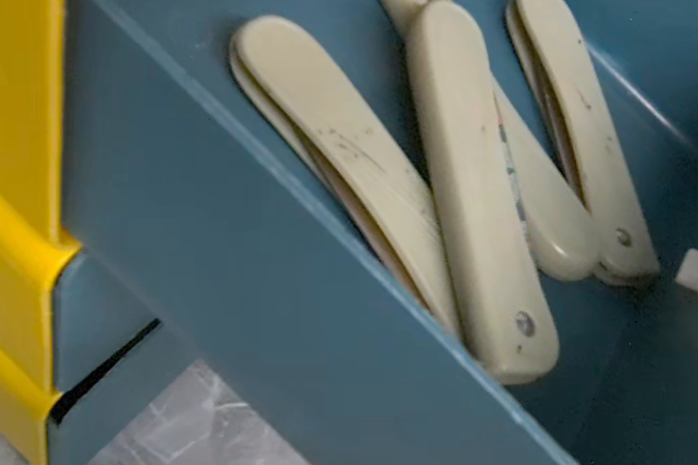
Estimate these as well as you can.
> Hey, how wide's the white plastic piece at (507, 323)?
1.9cm
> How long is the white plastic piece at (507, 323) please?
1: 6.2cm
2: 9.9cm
2
